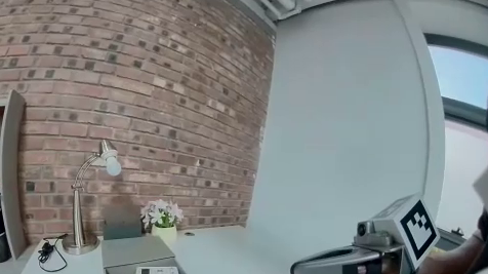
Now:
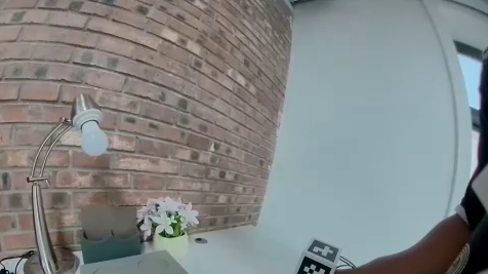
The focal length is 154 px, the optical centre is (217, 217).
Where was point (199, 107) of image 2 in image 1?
[185, 134]
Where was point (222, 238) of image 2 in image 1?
[211, 235]
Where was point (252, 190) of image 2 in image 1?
[238, 195]
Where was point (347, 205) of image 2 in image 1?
[319, 205]
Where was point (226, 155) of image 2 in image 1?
[210, 168]
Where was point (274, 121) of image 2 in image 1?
[256, 136]
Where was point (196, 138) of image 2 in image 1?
[184, 157]
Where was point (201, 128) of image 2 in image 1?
[188, 150]
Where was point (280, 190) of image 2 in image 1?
[263, 195]
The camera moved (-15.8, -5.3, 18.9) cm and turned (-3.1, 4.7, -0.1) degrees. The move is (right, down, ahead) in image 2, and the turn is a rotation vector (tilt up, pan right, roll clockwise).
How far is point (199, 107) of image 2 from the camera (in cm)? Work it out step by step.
Same point in image 1: (185, 134)
Lens distortion: too large to triangulate
Estimated depth ≈ 52.3 cm
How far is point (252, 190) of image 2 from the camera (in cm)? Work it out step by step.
Same point in image 1: (238, 195)
Lens distortion: small
With the camera's turn undone = (238, 195) rotated by (3.1, -4.7, 0.1) degrees = (225, 187)
Parallax in x = 225 − 252 = -27 px
Pixels from centre = 225 − 217 = 8 px
Depth = (focal length × move right − pixels from centre × move ahead) / parallax = (154 × (-15.8) − 8 × 18.9) / (-27) = (-2433.2 − 151.2) / (-27) = -2584.4 / (-27) = 95.7 cm
